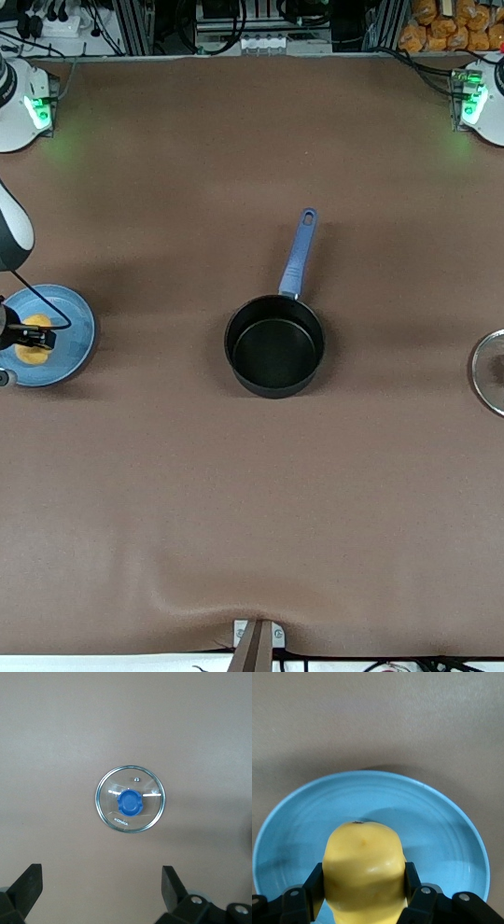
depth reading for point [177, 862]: 21 inches
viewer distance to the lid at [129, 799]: 18 inches
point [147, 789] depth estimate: 20 inches
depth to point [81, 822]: 21 inches
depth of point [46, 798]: 20 inches
